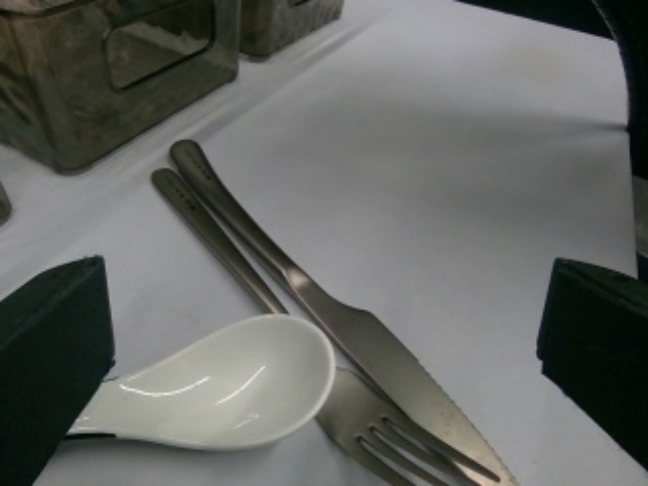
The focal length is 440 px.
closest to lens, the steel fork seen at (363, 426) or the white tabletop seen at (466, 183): The steel fork
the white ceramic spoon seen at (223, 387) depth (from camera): 5 inches
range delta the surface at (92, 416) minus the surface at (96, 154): -4 inches
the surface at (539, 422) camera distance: 6 inches
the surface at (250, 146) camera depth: 10 inches
